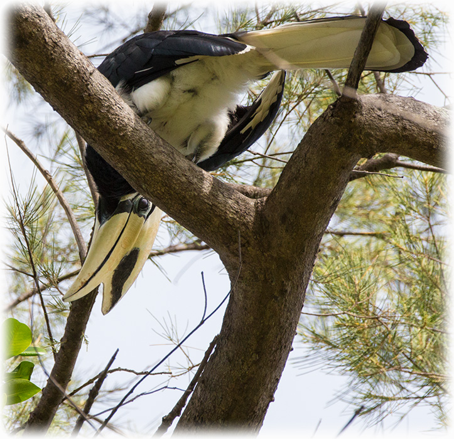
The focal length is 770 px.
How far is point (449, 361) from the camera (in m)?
1.14
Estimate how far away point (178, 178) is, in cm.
83.6
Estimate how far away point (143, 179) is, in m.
0.83
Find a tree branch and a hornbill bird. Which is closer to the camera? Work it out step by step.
Tree branch: at (127, 133), depth ≈ 82.2 cm
Hornbill bird: at (209, 114), depth ≈ 102.1 cm
Depths: 82.2 < 102.1
Answer: tree branch
